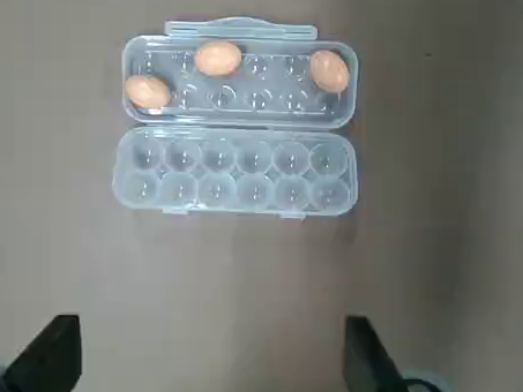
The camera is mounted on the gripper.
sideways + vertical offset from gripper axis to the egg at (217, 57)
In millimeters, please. It's 25 millimeters to the left and 149 millimeters up in the gripper's frame.
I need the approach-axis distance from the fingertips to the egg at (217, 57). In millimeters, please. That'd be 422 millimeters.
